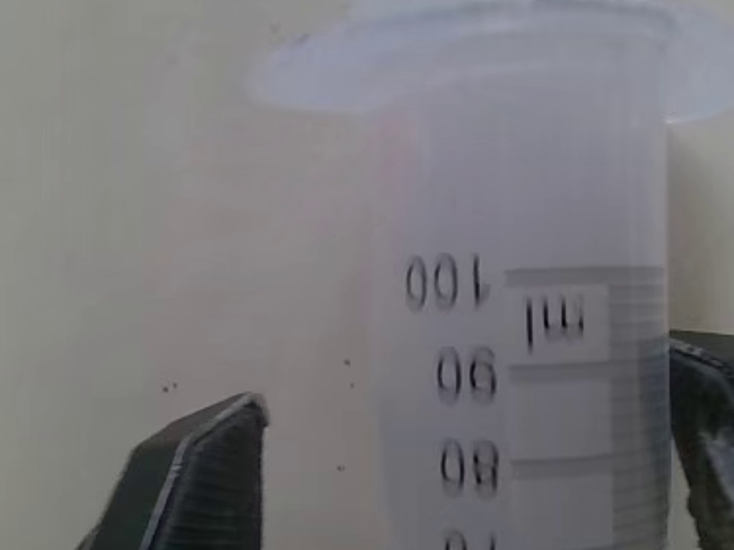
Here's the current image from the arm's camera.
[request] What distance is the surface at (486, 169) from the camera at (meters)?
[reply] Approximately 0.083m
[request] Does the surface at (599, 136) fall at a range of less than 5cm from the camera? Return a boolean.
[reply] False
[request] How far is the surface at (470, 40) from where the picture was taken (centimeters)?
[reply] Approximately 8.5cm
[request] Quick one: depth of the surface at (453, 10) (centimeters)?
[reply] Approximately 8.5cm
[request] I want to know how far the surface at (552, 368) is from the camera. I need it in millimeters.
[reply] Approximately 80mm
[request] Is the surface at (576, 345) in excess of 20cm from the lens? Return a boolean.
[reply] False
